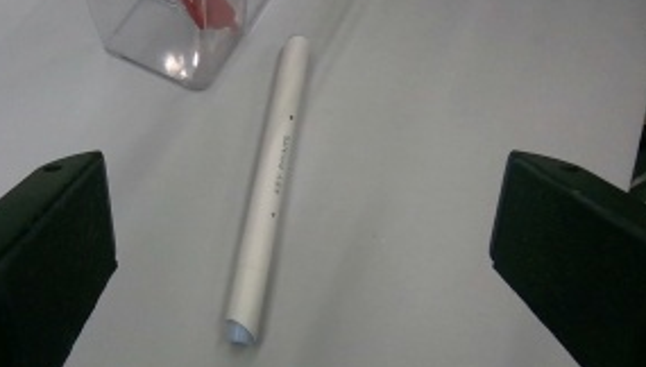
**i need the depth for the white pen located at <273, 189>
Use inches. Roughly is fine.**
The camera is 8 in from the white pen located at <273, 189>.

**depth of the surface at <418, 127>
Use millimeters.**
The depth is 242 mm.

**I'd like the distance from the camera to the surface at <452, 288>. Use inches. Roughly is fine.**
I'd say 8 in.

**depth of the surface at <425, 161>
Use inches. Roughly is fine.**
It's about 9 in away.

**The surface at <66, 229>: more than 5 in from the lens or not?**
nope

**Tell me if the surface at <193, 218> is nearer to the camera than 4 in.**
nope

